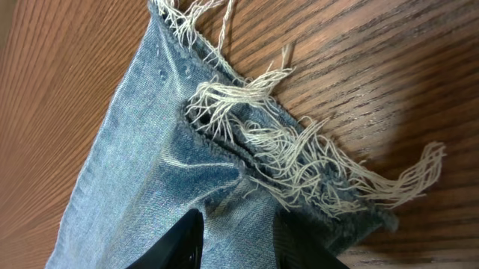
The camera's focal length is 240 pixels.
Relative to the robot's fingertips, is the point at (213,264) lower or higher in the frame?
In the frame, the point at (213,264) appears lower than the robot's fingertips.

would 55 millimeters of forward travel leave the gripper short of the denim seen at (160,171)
No.

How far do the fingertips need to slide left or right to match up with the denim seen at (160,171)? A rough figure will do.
Best guess: 0.04 meters to the left.

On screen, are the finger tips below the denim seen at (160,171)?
Yes.

